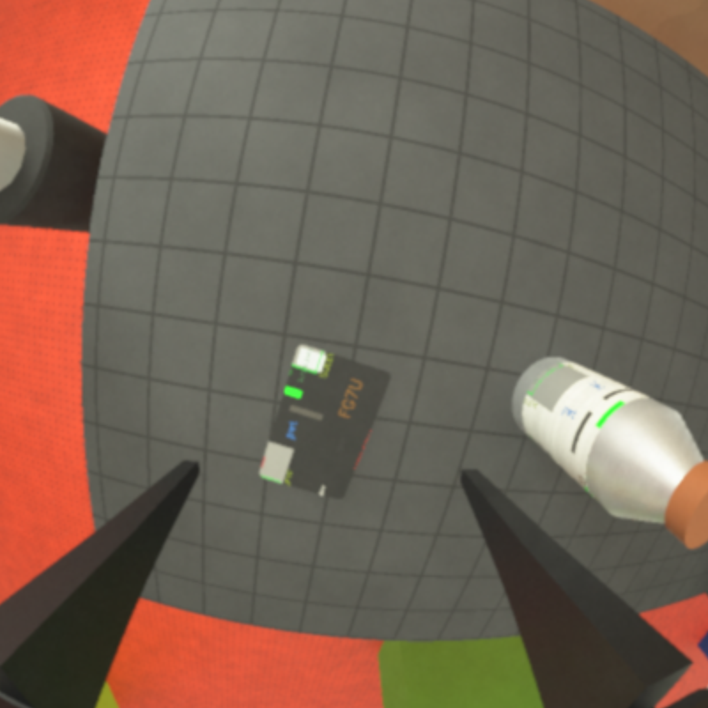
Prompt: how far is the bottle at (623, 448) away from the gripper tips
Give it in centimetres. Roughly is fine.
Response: 12 cm

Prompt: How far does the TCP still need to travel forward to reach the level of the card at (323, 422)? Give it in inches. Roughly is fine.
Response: 3 in

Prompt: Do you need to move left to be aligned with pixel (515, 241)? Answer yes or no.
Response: No

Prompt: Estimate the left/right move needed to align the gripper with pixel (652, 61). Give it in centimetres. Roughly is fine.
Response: Right: 24 cm

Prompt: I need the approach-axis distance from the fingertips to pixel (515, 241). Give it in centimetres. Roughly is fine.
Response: 7 cm

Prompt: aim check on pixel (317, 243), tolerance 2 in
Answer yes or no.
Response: No

